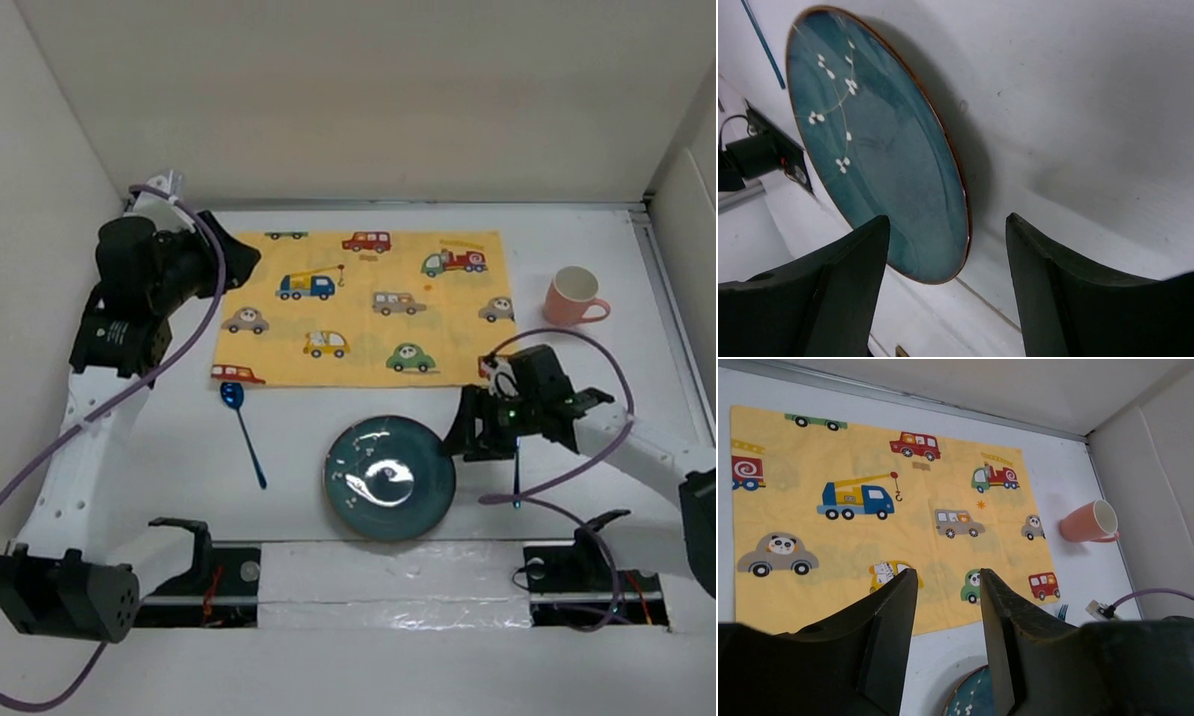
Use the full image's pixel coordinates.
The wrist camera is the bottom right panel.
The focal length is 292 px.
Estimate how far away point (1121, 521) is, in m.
0.85
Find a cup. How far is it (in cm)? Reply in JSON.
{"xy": [1090, 521], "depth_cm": 61.8}
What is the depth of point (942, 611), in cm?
48.1
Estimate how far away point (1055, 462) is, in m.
0.77
